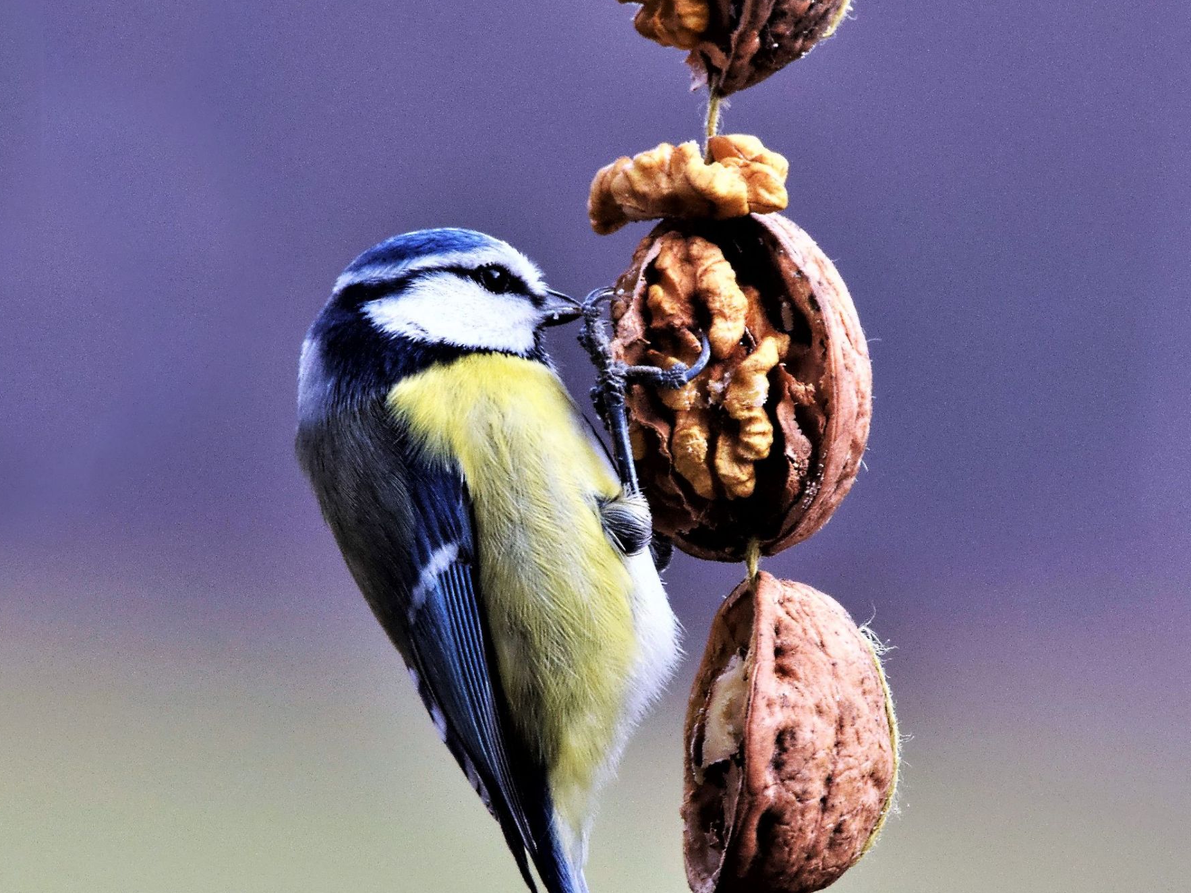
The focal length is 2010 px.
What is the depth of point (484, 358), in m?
0.261
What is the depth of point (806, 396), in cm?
22.3
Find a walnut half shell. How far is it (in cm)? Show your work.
Pixel: (749, 384)
Edges: (726, 222), (764, 551)
Size in pixels = √((764 − 726)² + (551 − 222)²) = 331 px
Real size ≈ 3.7 cm
Distance = focal length × real size / size in pixels = 2010 × 3.7 / 331 = 22.5 cm
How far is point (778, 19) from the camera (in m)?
0.223
